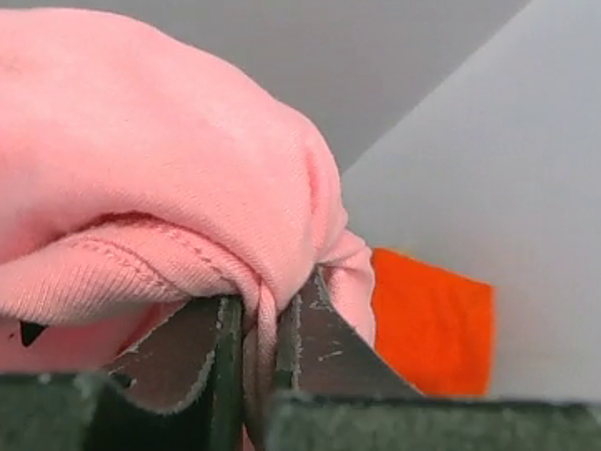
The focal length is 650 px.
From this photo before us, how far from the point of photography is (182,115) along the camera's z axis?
112 millimetres

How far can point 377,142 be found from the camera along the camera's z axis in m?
1.051

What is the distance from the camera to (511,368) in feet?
2.942

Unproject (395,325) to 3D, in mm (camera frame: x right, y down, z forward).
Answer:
(118, 123, 821)

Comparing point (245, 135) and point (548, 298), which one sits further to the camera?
point (548, 298)

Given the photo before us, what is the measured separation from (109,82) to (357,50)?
0.729 meters

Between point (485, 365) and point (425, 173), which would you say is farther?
point (425, 173)

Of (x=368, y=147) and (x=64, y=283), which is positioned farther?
(x=368, y=147)

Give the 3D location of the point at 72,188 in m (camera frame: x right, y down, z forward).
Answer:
(-0.038, -0.006, 0.108)

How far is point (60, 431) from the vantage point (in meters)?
0.033

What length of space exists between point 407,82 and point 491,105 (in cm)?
12.3

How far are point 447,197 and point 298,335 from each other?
89.6cm

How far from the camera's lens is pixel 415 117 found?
39.32 inches

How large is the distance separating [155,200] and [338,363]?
0.137ft

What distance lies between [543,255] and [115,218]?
82.8 cm

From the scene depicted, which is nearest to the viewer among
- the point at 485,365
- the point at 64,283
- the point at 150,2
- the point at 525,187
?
the point at 64,283

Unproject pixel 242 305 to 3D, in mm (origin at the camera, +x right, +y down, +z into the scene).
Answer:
(-10, 13, 107)

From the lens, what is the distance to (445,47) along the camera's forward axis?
0.880 meters

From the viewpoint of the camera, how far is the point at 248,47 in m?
0.718

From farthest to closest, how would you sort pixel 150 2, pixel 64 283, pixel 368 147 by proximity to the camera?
pixel 368 147, pixel 150 2, pixel 64 283

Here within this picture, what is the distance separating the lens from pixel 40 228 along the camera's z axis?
4.56 inches

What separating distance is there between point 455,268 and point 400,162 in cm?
18.9

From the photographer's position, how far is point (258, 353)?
0.302 ft
